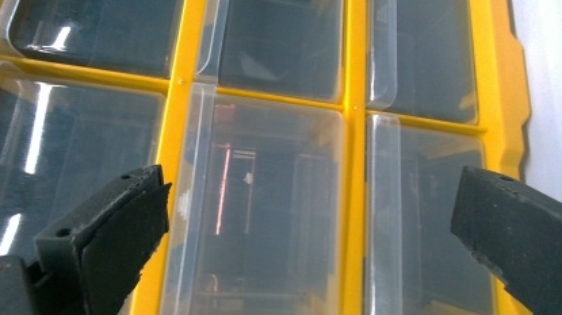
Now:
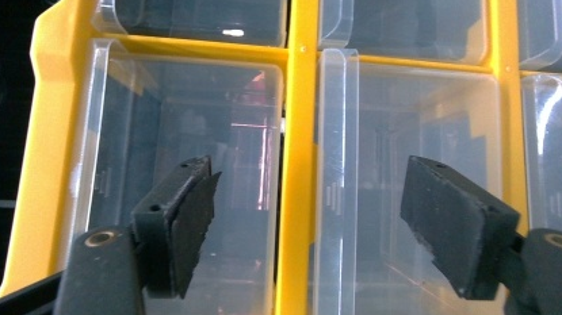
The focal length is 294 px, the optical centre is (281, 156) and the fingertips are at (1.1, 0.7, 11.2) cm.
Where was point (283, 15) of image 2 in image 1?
[170, 51]
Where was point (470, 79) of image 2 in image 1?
[324, 114]
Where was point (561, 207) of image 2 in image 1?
[384, 222]
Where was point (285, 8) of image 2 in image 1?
[171, 46]
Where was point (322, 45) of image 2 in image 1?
[197, 79]
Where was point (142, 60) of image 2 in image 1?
[37, 80]
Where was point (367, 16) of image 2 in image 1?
[240, 58]
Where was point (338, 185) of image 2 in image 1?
[186, 196]
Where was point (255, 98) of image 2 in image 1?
[142, 120]
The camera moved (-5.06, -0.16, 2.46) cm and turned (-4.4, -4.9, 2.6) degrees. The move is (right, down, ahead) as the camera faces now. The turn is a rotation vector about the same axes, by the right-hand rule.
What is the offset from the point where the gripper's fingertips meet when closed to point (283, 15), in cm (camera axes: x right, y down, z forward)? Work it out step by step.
Match in image 1: (170, 51)
Lens distortion: small
Corrected for the turn = (170, 51) rotated by (4.4, 4.9, -2.6) degrees = (190, 33)
Disparity in x = 190 - 283 = -93 px
Pixels from centre = 190 - 281 = -91 px
Depth = (focal length * move right - pixels from centre * move ahead) / disparity = (294 * (-5.06) - (-91) * 2.46) / (-93) = (-1487.64 - (-223.86)) / (-93) = -1263.78 / (-93) = 13.6 cm
Right of the camera = (x - centre x) * depth / focal length = (283 - 281) * 13.6 / 294 = 0.1 cm
Down from the camera = (y - centre y) * depth / focal length = (15 - 156) * 13.6 / 294 = -6.5 cm
Offset = (right, down, depth) - fingertips = (0.1, -6.5, 13.6) - (1.1, 0.7, 11.2) = (-1.0, -7.2, 2.4) cm
Between the fingers? no
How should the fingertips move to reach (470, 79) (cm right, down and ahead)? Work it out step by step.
Match in image 1: (324, 114)
Lens distortion: small
Corrected for the turn = (324, 114) rotated by (4.4, 4.9, -2.6) degrees = (348, 87)
Disparity in x = 348 - 470 = -122 px
Pixels from centre = 348 - 281 = 67 px
Depth = (focal length * move right - pixels from centre * move ahead) / disparity = (294 * (-5.06) - 67 * 2.46) / (-122) = (-1487.64 - 164.82) / (-122) = -1652.46 / (-122) = 13.5 cm
Right of the camera = (x - centre x) * depth / focal length = (470 - 281) * 13.5 / 294 = 8.7 cm
Down from the camera = (y - centre y) * depth / focal length = (79 - 156) * 13.5 / 294 = -3.5 cm
Offset = (right, down, depth) - fingertips = (8.7, -3.5, 13.5) - (1.1, 0.7, 11.2) = (7.6, -4.2, 2.3) cm
Between the fingers? no
